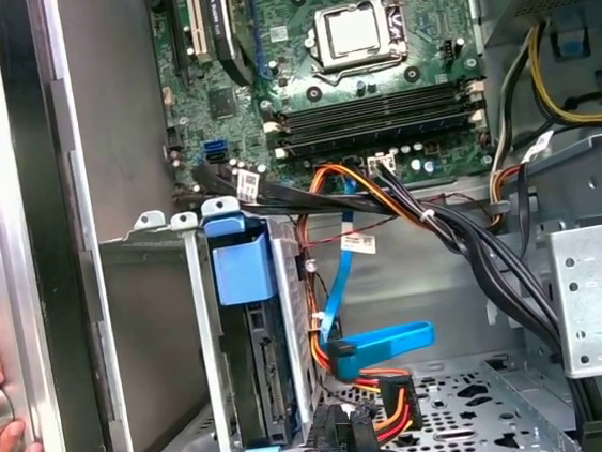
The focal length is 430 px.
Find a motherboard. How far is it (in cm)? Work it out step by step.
Pixel: (280, 88)
Edge pixels: (163, 93), (482, 93)
Apparent size = 482 − 163 = 319 px
True size ≈ 24.1 cm
Distance = focal length × true size / apparent size = 430 × 24.1 / 319 = 32.5 cm
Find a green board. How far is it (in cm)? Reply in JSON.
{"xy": [451, 154], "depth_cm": 31.5}
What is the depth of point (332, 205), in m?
0.271
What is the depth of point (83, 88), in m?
0.237
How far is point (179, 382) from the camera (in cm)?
28.9
